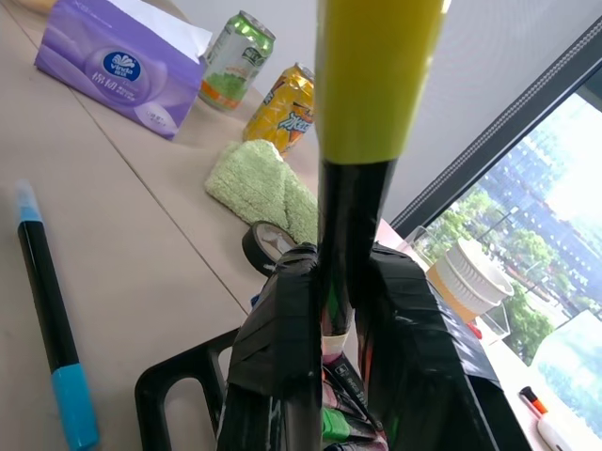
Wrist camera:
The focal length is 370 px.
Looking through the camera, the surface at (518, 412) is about 37.3 cm away.
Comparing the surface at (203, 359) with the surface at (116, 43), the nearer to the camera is the surface at (203, 359).
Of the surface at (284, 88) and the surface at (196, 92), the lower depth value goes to the surface at (196, 92).
